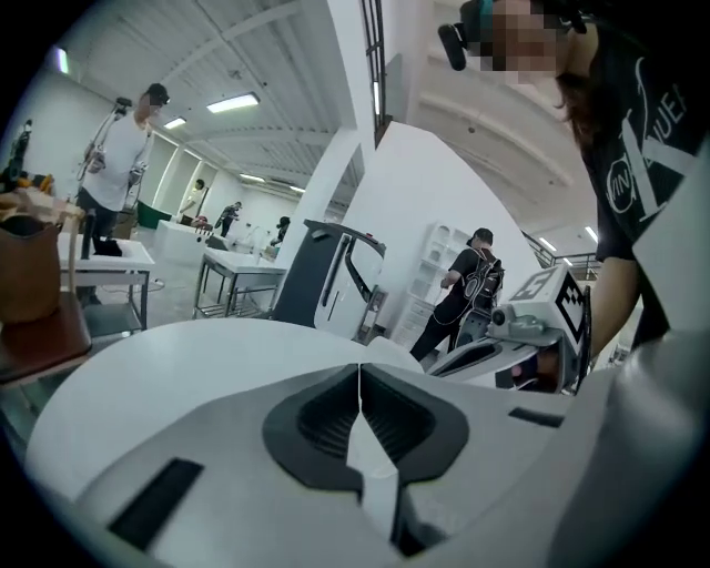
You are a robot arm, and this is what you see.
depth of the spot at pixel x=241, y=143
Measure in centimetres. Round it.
about 288 centimetres
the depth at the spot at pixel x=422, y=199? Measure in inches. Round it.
about 95 inches
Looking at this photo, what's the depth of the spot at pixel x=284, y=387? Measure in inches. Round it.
about 3 inches
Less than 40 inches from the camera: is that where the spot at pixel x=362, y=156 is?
no
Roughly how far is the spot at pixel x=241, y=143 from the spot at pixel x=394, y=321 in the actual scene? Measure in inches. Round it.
about 204 inches
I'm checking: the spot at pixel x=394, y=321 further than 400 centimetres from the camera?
no
